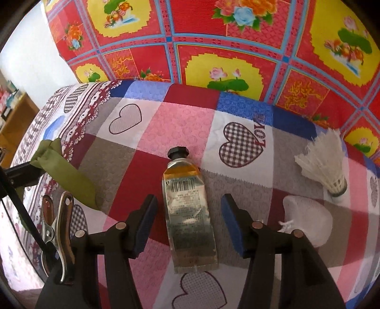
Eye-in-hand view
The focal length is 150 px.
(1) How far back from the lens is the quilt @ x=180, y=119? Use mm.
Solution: The camera is 171 millimetres from the quilt @ x=180, y=119.
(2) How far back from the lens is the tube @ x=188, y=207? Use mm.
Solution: The camera is 115 millimetres from the tube @ x=188, y=207.
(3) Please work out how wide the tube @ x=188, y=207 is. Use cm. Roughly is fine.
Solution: Somewhere near 4 centimetres.
